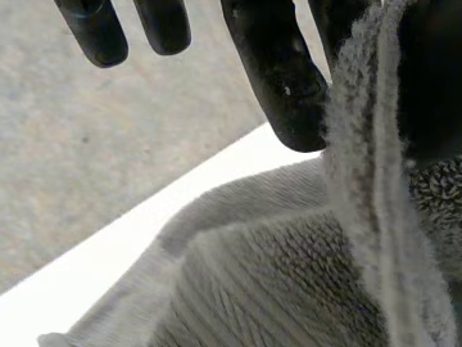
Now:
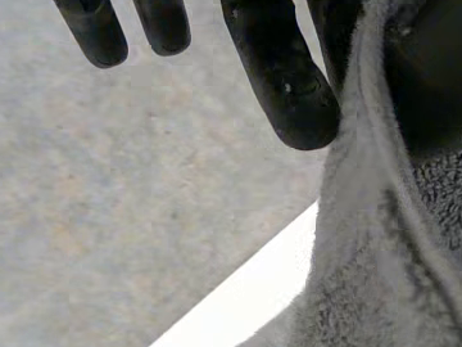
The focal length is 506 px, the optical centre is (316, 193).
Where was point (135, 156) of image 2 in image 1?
[47, 73]
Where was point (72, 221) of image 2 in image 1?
out of view
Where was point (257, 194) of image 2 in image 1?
[174, 128]
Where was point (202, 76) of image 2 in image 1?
[126, 0]
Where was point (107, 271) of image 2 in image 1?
[9, 186]
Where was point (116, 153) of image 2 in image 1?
[27, 68]
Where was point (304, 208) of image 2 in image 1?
[222, 148]
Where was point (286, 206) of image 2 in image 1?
[204, 143]
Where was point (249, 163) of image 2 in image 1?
[169, 96]
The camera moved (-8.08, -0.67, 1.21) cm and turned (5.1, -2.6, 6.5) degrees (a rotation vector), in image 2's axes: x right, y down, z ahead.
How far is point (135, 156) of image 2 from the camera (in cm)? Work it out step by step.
Match in image 1: (47, 73)
Lens distortion: small
With the camera's turn undone = (47, 73) rotated by (-5.1, 2.6, -6.5) degrees = (70, 150)
Shift in x = 70 - 135 = -65 px
Pixels from centre = 70 - 316 = -246 px
Depth = (focal length × move right - pixels from centre × move ahead) / shift = (506 × (-8.08) - (-246) × 1.21) / (-65) = (-4088.48 - (-297.66)) / (-65) = -3790.82 / (-65) = 58.3 cm
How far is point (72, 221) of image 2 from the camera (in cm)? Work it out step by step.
Match in image 1: out of view, so can't triangulate
Estimated depth ≈ 54.5 cm
